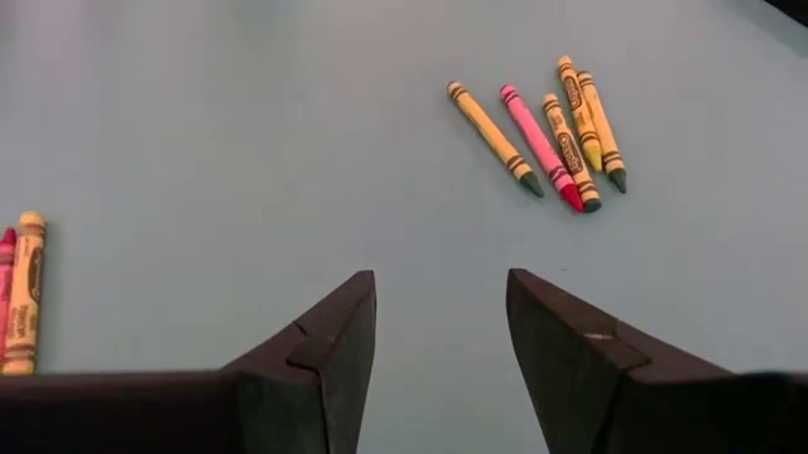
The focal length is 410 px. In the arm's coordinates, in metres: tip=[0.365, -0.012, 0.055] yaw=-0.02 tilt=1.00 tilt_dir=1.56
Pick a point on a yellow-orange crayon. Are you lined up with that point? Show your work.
Yellow-orange crayon: at (571, 153)
Spot straight below the gripper: (432, 365)
Offset right in the image ≈ 0.076 m
Offset up in the image ≈ 0.106 m
Image right, in the arm's axes = (cos(yaw), sin(yaw)) = (cos(-0.02), sin(-0.02)) = (1.000, -0.020)
Image up, in the arm's axes = (-sin(yaw), cos(yaw)) = (0.020, 1.000)
Move = offset right × image right + offset up × image up = 0.076 × (1.000, -0.020) + 0.106 × (0.020, 1.000) = (0.078, 0.104) m
Target = tip + move = (0.365, -0.012) + (0.078, 0.104) = (0.443, 0.092) m
Length of the move = √(0.078² + 0.104²) = 0.130 m
Lined up (within 0.02 m)? 0.130 ≥ 0.02, so no
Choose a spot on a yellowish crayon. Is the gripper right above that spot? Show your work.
Yellowish crayon: at (472, 111)
Spot straight below the gripper: (432, 365)
Offset right in the image ≈ 0.028 m
Offset up in the image ≈ 0.138 m
Image right, in the arm's axes = (cos(yaw), sin(yaw)) = (cos(-0.02), sin(-0.02)) = (1.000, -0.020)
Image up, in the arm's axes = (-sin(yaw), cos(yaw)) = (0.020, 1.000)
Move = offset right × image right + offset up × image up = 0.028 × (1.000, -0.020) + 0.138 × (0.020, 1.000) = (0.031, 0.137) m
Target = tip + move = (0.365, -0.012) + (0.031, 0.137) = (0.396, 0.125) m
Length of the move = √(0.031² + 0.137²) = 0.140 m
Lined up (within 0.02 m)? 0.140 ≥ 0.02, so no
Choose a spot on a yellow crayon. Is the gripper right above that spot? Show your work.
Yellow crayon: at (587, 134)
Spot straight below the gripper: (432, 365)
Offset right in the image ≈ 0.088 m
Offset up in the image ≈ 0.119 m
Image right, in the arm's axes = (cos(yaw), sin(yaw)) = (cos(-0.02), sin(-0.02)) = (1.000, -0.020)
Image up, in the arm's axes = (-sin(yaw), cos(yaw)) = (0.020, 1.000)
Move = offset right × image right + offset up × image up = 0.088 × (1.000, -0.020) + 0.119 × (0.020, 1.000) = (0.090, 0.117) m
Target = tip + move = (0.365, -0.012) + (0.090, 0.117) = (0.455, 0.105) m
Length of the move = √(0.090² + 0.117²) = 0.148 m
Lined up (within 0.02 m)? 0.148 ≥ 0.02, so no
